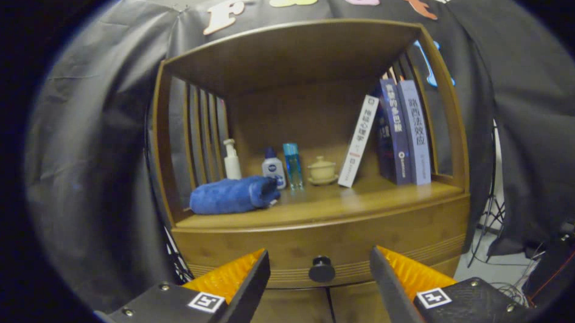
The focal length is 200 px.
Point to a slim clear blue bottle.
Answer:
(292,166)

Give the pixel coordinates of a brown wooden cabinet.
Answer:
[316, 241]

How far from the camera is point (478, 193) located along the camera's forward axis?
0.642 metres

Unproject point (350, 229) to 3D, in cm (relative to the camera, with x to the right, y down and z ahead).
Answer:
(8.8, 11.2, 25.9)

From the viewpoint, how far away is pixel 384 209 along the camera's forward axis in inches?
10.24

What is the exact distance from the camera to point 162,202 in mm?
680

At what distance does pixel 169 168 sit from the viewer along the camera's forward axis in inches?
13.95

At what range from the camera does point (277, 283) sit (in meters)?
0.278

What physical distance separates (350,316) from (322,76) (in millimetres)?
730

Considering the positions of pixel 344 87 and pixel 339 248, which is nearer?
pixel 339 248

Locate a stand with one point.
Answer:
(495, 216)

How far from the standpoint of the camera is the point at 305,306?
271 mm

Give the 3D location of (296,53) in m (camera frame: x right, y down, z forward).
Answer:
(0.009, -0.300, 0.415)

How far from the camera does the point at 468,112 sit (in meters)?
0.608

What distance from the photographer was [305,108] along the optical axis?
633 millimetres

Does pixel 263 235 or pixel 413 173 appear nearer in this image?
pixel 263 235

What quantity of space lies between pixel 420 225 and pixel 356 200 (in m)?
0.122

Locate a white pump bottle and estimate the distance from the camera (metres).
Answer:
(231,160), 0.567 metres

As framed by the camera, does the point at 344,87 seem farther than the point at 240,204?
Yes

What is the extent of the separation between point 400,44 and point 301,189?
1.671 feet

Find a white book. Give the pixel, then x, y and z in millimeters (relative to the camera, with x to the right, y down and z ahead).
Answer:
[358, 140], at (163, -58, 444)

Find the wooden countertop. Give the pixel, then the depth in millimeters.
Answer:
[353,195], 366 millimeters

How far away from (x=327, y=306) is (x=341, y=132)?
55.6 cm
